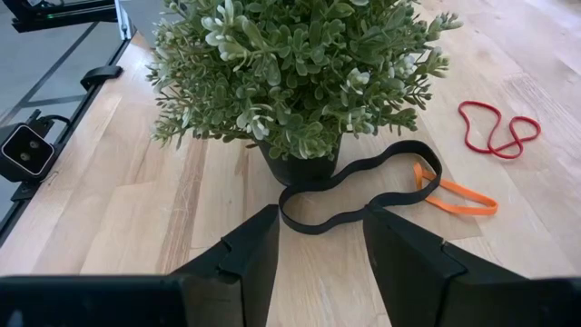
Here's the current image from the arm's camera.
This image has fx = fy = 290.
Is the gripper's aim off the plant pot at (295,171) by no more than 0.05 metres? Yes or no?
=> yes
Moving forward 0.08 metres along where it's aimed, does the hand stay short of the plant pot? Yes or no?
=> yes
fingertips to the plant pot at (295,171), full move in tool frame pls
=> left by 0.008 metres; down by 0.038 metres; forward by 0.140 metres
